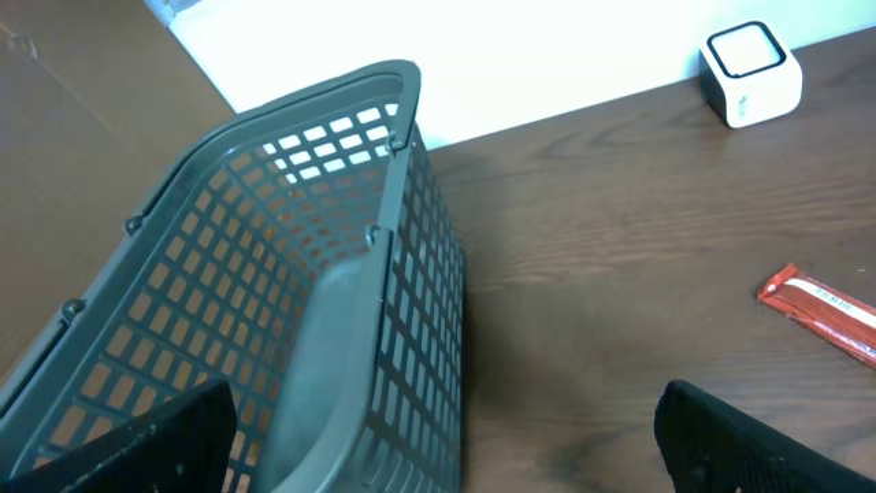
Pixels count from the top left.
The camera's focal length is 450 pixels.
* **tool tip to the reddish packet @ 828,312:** 17.7 in
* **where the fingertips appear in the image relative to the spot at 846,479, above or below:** above
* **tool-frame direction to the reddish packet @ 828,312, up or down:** down
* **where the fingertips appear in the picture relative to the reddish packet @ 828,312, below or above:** below
